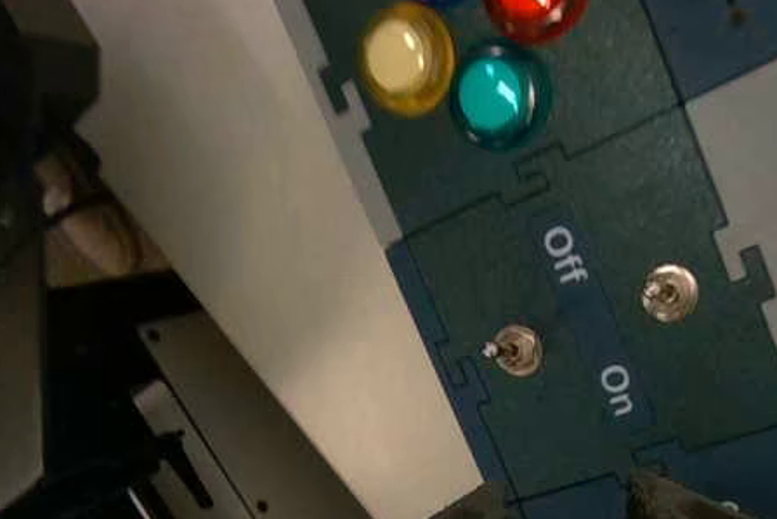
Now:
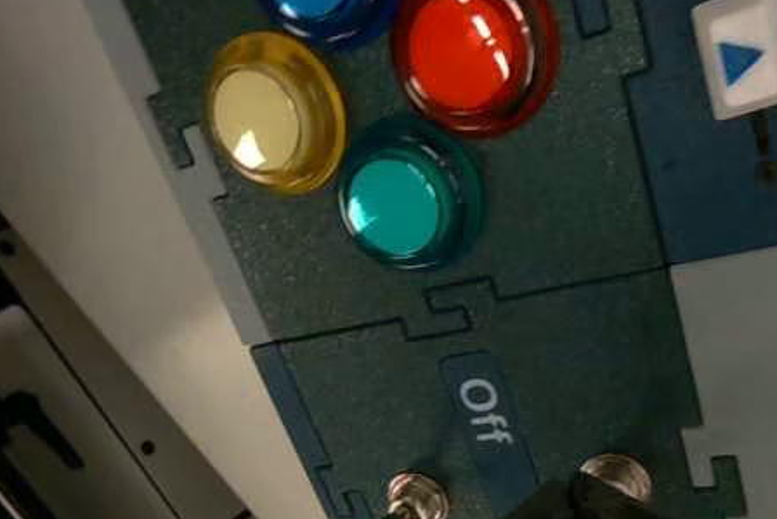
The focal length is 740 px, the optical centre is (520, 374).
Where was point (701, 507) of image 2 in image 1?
[741, 301]
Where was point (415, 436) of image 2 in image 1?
[512, 291]
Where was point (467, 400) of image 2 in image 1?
[550, 248]
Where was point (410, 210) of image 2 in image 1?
[498, 100]
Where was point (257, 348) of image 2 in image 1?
[391, 247]
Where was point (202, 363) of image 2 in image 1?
[324, 365]
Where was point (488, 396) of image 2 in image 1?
[565, 241]
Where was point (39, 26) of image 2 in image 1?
[213, 113]
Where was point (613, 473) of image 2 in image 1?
[666, 279]
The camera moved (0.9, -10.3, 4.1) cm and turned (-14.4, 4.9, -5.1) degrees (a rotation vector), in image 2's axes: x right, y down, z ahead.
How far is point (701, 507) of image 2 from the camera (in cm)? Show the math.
In image 1: (741, 301)
Lens distortion: small
Corrected for the turn = (741, 301) rotated by (14.4, -4.9, 5.1) degrees = (698, 127)
Parallax in y = 127 - 507 = -380 px
Pixels from centre = 127 - 374 = -247 px
Depth = (focal length * move down - pixels from centre * move ahead) / parallax = (740 * (-10.3) - (-247) * 4.1) / (-380) = (-7622 - (-1012.7)) / (-380) = -6609.3 / (-380) = 17.4 cm
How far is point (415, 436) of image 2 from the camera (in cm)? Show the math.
In image 1: (512, 291)
Lens distortion: small
Corrected for the turn = (512, 291) rotated by (14.4, -4.9, 5.1) degrees = (462, 89)
Parallax in y = 89 - 436 = -347 px
Pixels from centre = 89 - 374 = -285 px
Depth = (focal length * move down - pixels from centre * move ahead) / parallax = (740 * (-10.3) - (-285) * 4.1) / (-347) = (-7622 - (-1168.5)) / (-347) = -6453.5 / (-347) = 18.6 cm
